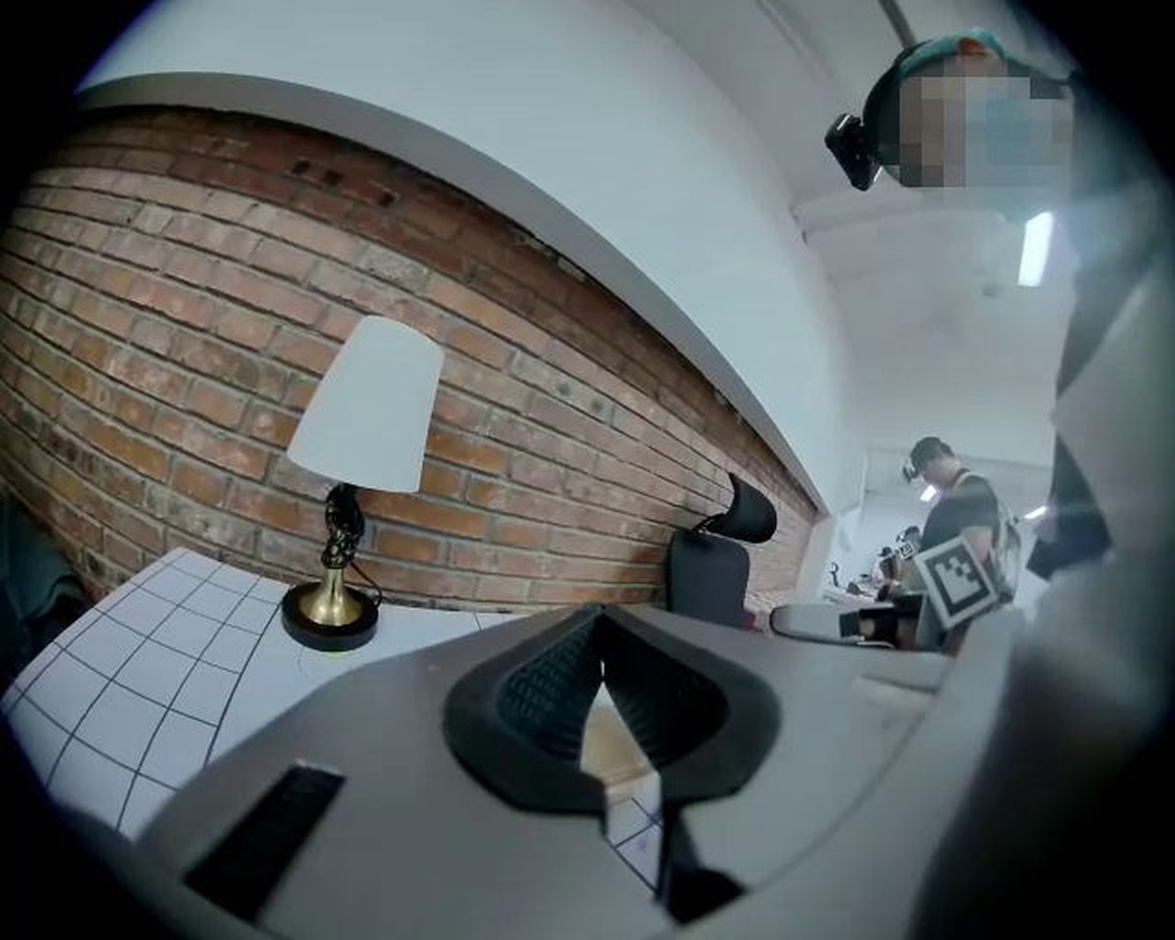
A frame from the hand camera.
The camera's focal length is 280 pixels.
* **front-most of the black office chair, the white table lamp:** the white table lamp
